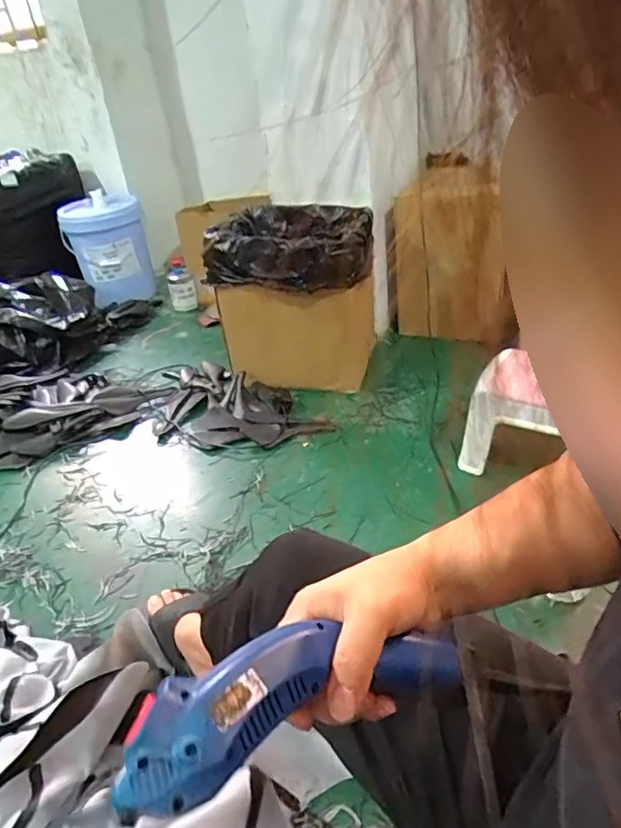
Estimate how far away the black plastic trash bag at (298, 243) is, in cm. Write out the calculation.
Endpoints: (202, 252), (373, 253)
True size ≈ 44.1 cm
Size in pixels = √((373 − 202)² + (253 − 252)²) = 171 px
Focal length ≈ 560 px
Distance = focal length × true size ÷ size in pixels = 560 × 44.1 ÷ 171 = 144.4 cm
